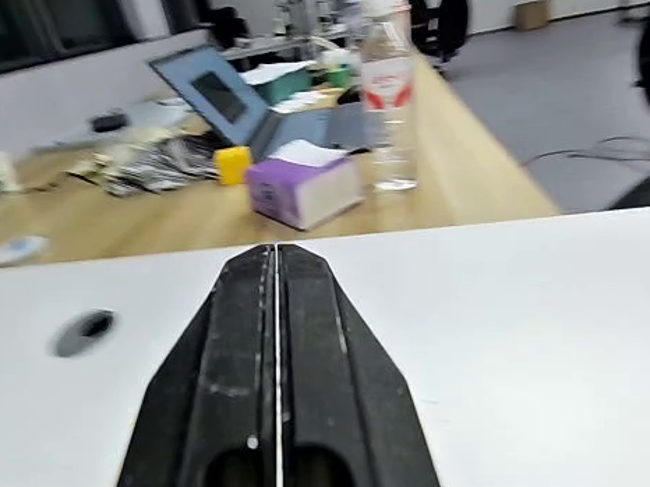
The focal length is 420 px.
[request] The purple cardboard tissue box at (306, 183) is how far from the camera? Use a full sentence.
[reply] Looking through the camera, the purple cardboard tissue box at (306, 183) is about 0.493m away.
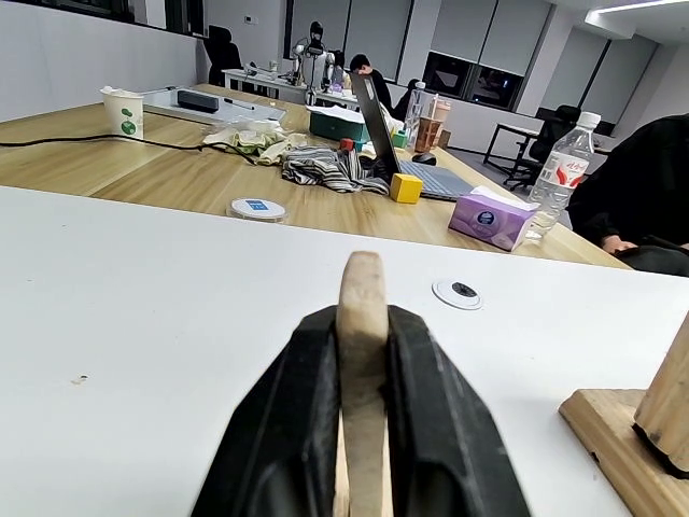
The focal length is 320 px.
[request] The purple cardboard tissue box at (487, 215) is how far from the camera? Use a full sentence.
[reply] Looking through the camera, the purple cardboard tissue box at (487, 215) is about 0.544m away.
